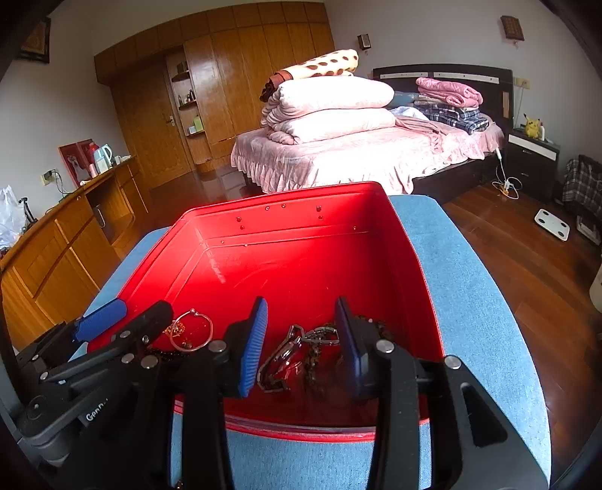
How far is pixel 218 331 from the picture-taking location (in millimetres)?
199

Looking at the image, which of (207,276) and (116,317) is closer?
(116,317)

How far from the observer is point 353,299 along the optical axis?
203mm

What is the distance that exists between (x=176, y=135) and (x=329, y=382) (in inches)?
153.34

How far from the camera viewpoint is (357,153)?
851mm

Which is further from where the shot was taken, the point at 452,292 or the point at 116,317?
the point at 452,292

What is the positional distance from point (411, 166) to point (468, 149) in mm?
622

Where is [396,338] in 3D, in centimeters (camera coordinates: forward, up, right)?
(15.5, -6.9, 7.2)

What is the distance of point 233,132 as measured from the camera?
9.500ft

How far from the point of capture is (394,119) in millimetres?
1094

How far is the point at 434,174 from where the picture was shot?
1.032 meters

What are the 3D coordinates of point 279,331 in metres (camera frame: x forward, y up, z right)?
(0.190, -0.073, -0.019)

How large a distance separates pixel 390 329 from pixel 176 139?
12.767ft

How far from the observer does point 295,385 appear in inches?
5.68

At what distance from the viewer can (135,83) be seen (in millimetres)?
2166

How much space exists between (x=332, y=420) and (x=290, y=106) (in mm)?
1055

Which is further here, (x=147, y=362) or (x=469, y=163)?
(x=469, y=163)

